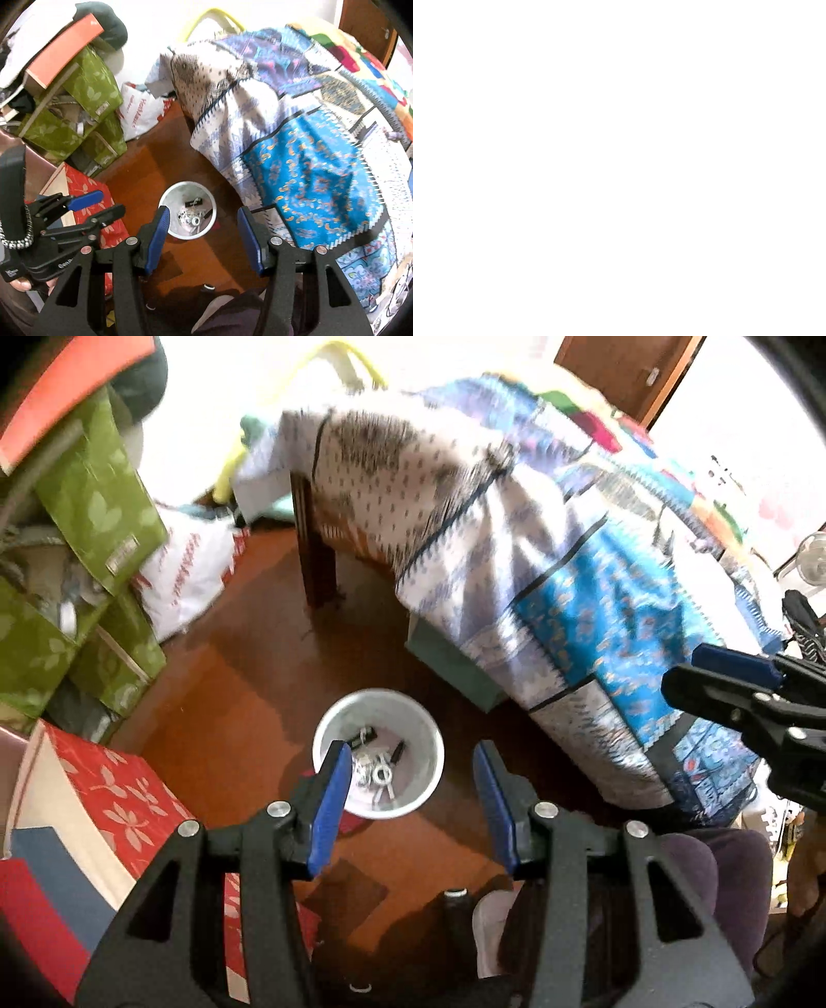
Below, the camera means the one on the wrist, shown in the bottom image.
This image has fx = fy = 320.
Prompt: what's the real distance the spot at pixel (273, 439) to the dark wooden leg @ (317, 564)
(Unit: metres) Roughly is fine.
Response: About 0.28 m.

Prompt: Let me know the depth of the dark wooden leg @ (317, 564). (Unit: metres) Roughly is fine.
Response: 0.56 m from the camera.

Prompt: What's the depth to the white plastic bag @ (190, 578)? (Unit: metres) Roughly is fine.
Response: 0.57 m.

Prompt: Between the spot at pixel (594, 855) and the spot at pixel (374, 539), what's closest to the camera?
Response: The spot at pixel (594, 855), by the look of it.

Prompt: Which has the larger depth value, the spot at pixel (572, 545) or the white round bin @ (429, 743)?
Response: It's the white round bin @ (429, 743).

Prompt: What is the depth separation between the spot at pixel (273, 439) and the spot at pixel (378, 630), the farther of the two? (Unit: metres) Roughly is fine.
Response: Something like 0.42 m.

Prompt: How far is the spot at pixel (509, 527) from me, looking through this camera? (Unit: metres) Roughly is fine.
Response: The spot at pixel (509, 527) sits about 0.28 m away.

